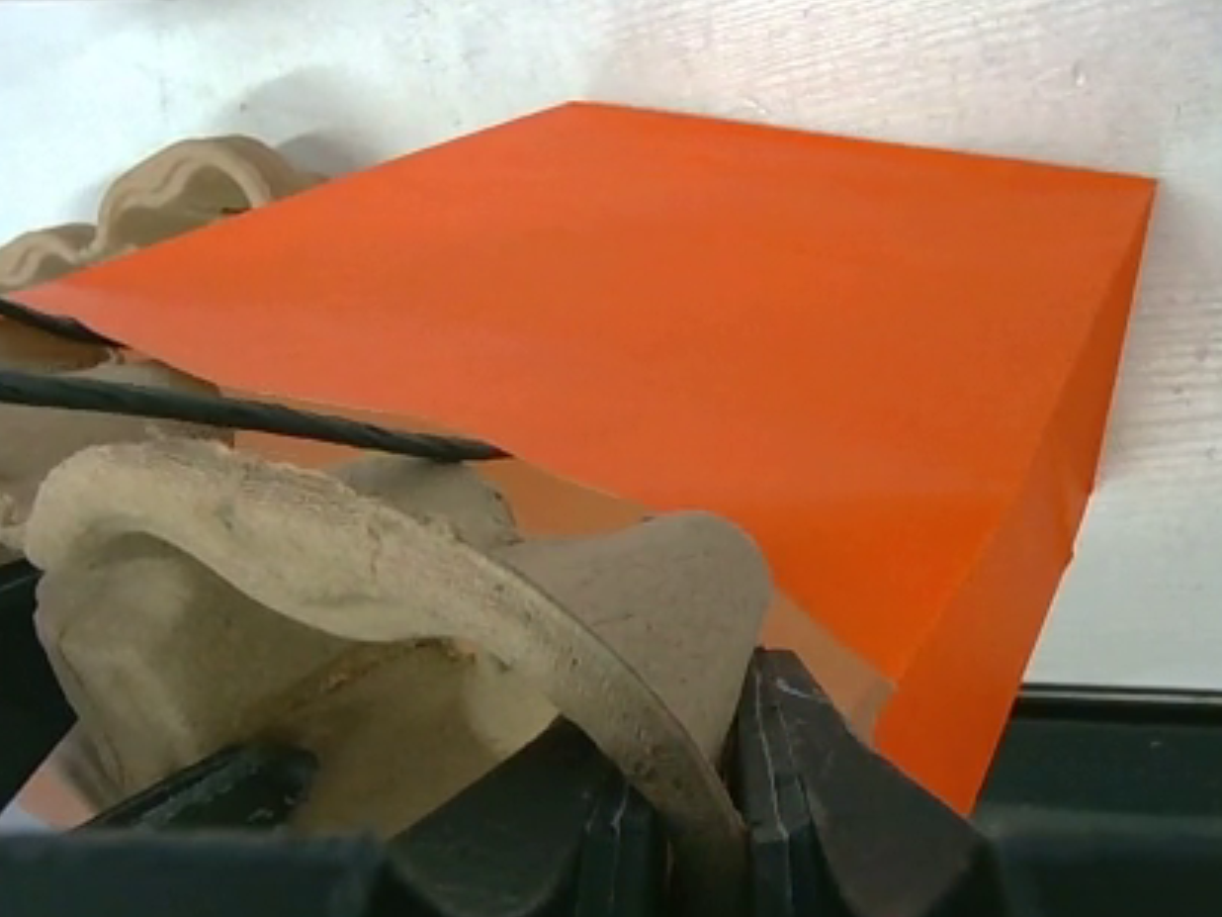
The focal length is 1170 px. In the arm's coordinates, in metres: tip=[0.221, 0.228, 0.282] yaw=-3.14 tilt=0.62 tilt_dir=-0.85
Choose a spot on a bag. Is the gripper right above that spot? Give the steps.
Bag: pixel (659, 313)
Where the gripper would land: (915, 352)
Offset right in the image ~ -0.058 m
Offset up in the image ~ 0.000 m
Image right, in the arm's axes = (cos(yaw), sin(yaw)) = (cos(-3.14), sin(-3.14)) = (-1.000, -0.002)
Image up, in the arm's axes = (-sin(yaw), cos(yaw)) = (0.002, -1.000)
Move = offset right * image right + offset up * image up = -0.058 * (-1.000, -0.002) + 0.000 * (0.002, -1.000) = (0.058, 0.000) m
Target = tip + move = (0.221, 0.228) + (0.058, 0.000) = (0.279, 0.228) m
Distance to move = sqrt(0.058**2 + 0.000**2) = 0.058 m
Lined up (within 0.02 m)? 0.058 >= 0.02, so no
